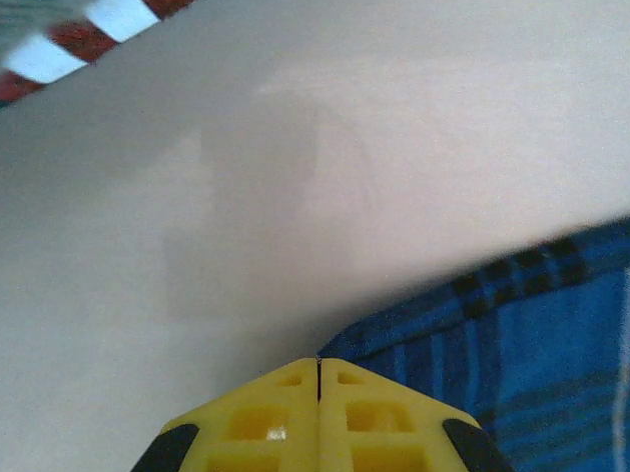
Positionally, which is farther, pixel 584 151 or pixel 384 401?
pixel 584 151

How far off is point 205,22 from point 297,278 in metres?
0.067

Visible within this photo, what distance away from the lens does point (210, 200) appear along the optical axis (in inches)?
3.91

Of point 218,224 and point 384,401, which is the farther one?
point 218,224

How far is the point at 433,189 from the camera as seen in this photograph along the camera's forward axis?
0.107 m

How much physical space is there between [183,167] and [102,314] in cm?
4.4

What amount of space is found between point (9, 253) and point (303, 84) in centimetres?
8.3

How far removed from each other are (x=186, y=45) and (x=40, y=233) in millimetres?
58

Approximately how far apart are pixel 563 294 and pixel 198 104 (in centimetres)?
11.3

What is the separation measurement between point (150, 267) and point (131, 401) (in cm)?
4.0

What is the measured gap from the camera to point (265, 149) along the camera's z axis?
3.86 inches

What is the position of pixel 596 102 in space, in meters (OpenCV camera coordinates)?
(0.077, -0.037, 0.107)

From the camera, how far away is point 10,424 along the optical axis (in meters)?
0.106

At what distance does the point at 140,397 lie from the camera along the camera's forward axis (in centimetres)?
10.9

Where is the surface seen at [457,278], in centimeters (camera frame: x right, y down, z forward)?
(4.1, 1.2, 11.4)

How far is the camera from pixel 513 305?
113mm

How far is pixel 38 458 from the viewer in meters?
0.109

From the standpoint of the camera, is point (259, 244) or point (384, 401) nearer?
point (384, 401)

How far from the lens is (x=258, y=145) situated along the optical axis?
9.8 centimetres

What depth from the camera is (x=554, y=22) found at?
3.96 inches

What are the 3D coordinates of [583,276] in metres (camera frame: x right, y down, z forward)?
(0.078, 0.012, 0.113)
